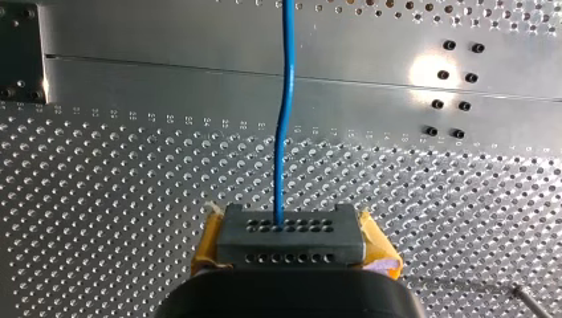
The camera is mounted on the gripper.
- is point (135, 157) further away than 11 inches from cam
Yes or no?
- yes
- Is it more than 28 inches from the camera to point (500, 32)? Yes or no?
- no
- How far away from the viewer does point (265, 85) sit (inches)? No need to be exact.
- about 17 inches
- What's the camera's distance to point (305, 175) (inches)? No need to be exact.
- about 18 inches
